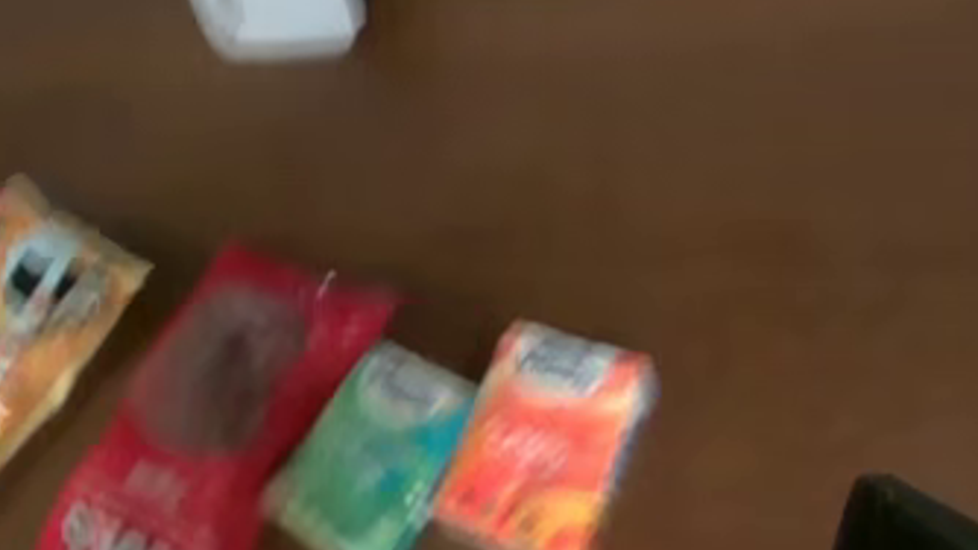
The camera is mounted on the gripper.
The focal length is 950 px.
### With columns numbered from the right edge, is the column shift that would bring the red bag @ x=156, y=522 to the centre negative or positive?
negative

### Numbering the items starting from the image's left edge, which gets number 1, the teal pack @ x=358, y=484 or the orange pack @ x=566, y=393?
the teal pack

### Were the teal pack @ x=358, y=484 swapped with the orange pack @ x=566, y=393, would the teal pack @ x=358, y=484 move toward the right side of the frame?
yes

